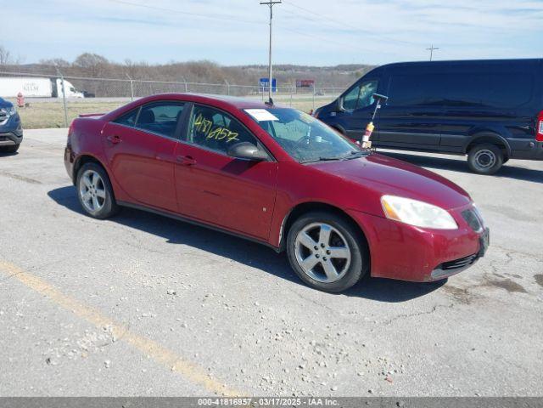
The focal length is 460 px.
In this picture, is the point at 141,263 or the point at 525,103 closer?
the point at 141,263

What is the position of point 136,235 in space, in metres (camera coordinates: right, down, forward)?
(-1.49, 0.35, 5.07)

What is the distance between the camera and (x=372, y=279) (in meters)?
4.22

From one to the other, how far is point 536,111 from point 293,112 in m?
6.36

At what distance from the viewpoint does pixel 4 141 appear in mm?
9438

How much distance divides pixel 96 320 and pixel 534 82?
919 centimetres

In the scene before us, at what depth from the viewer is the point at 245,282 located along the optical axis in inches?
157

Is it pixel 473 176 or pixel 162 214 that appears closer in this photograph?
pixel 162 214

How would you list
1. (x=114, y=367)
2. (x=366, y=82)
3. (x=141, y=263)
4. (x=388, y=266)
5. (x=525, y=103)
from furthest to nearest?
(x=366, y=82) → (x=525, y=103) → (x=141, y=263) → (x=388, y=266) → (x=114, y=367)

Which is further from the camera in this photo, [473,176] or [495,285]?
[473,176]

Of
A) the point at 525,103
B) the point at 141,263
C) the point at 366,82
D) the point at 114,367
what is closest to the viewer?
the point at 114,367

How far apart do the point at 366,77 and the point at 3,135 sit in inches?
315

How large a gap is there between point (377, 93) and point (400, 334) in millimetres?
8425

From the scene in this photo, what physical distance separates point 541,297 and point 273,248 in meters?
2.32

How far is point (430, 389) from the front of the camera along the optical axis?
8.83 feet

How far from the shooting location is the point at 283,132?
4457mm

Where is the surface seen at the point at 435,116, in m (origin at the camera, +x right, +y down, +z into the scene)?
(3.61, -1.91, 10.16)

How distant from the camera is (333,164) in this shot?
13.6 ft

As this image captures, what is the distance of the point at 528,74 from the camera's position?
29.9ft

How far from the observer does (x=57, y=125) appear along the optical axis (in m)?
17.8

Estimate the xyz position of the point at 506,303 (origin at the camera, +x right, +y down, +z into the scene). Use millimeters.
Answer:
(1933, 818, 3793)

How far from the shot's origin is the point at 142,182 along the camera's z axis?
16.4 ft

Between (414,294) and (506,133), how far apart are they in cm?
686
